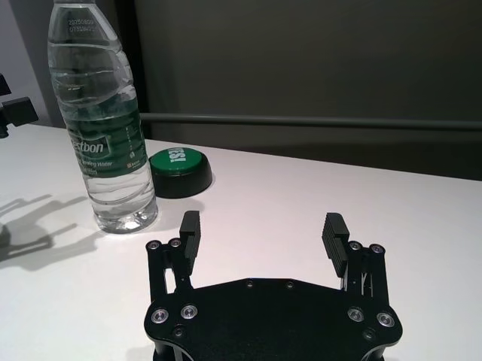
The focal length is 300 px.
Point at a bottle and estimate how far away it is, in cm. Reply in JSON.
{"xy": [91, 74], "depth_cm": 21.4}
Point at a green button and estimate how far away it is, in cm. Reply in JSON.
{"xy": [175, 161], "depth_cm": 35.2}
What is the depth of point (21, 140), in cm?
49.6
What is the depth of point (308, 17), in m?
0.740
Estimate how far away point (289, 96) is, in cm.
85.3
